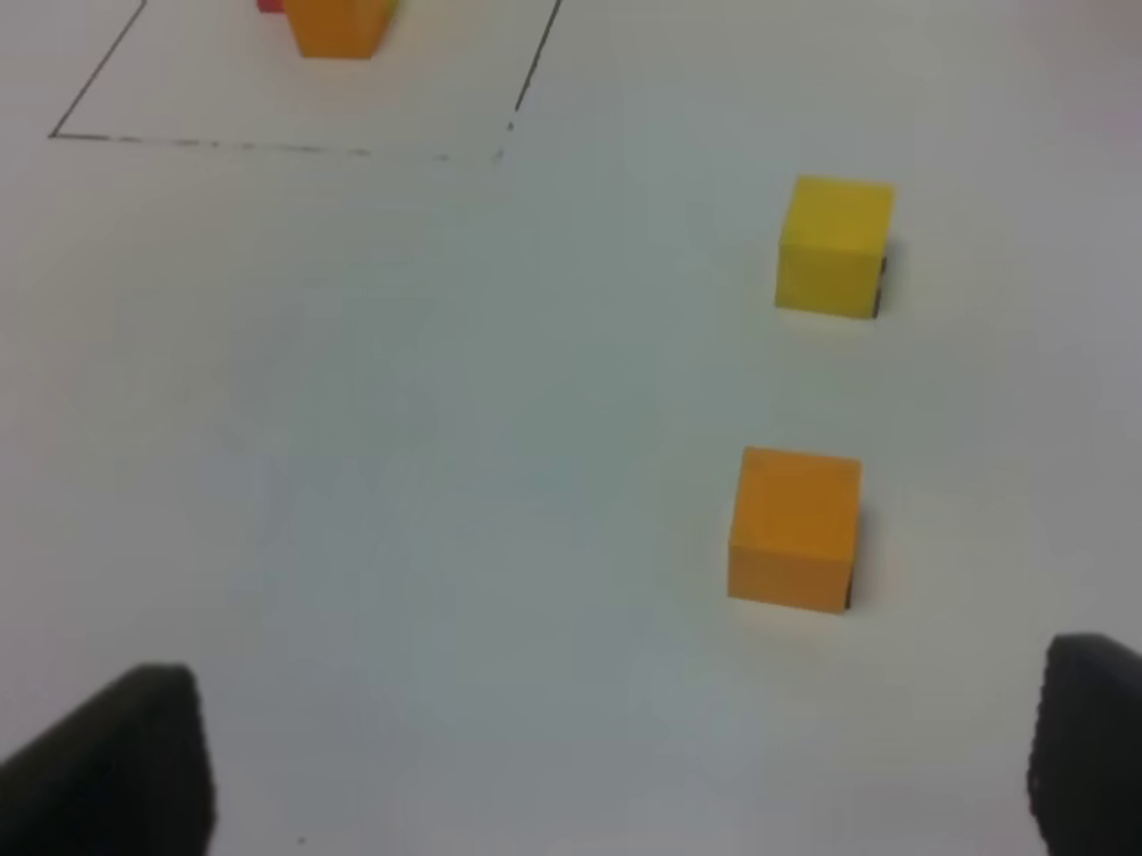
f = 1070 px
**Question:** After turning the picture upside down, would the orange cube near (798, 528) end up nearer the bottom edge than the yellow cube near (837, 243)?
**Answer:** no

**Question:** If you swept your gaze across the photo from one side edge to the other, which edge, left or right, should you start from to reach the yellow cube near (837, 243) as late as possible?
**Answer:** left

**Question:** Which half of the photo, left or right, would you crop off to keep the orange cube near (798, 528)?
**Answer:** left

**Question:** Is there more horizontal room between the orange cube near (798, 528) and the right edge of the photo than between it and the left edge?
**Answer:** no

